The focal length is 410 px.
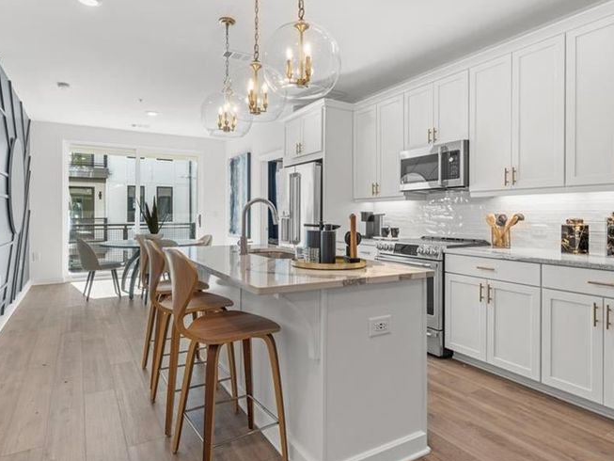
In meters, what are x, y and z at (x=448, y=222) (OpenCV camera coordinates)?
(1.38, -0.08, 4.02)

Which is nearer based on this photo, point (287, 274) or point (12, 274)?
point (287, 274)

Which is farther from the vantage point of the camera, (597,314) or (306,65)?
(597,314)

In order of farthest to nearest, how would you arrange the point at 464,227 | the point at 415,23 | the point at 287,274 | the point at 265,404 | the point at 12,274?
the point at 12,274, the point at 464,227, the point at 415,23, the point at 265,404, the point at 287,274

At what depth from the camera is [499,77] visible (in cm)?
319

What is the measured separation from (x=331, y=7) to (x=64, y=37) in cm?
229

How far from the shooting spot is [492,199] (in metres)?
3.62

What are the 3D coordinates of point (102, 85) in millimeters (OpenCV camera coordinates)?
(-2362, -1685, 4769)

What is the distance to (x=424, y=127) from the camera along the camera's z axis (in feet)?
12.6

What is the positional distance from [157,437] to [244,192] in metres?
5.52

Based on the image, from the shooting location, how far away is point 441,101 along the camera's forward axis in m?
3.67

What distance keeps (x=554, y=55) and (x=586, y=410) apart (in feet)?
7.56

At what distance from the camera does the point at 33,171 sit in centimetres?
655

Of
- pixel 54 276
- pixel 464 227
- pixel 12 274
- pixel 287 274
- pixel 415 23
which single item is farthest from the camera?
pixel 54 276

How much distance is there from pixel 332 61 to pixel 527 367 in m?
2.30

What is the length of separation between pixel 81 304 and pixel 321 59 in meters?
4.68

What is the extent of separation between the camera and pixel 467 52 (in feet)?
12.3

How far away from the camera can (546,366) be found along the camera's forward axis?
2630 mm

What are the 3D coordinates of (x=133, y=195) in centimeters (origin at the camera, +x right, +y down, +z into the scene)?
(-308, -63, 737)

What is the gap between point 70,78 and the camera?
455cm

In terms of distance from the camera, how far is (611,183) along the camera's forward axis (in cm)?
255

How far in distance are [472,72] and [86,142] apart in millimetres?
6162

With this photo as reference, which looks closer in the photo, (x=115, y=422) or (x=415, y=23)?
(x=115, y=422)
